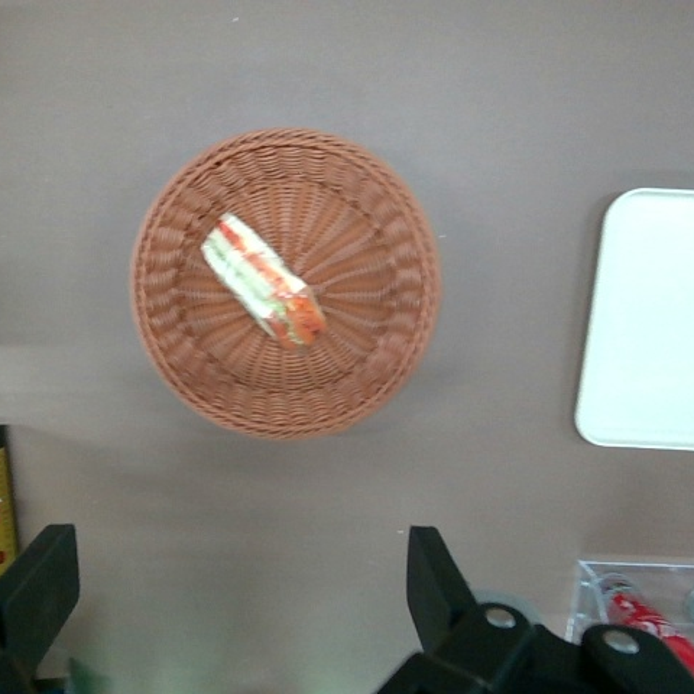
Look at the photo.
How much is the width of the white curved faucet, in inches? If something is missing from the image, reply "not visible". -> not visible
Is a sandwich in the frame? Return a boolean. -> true
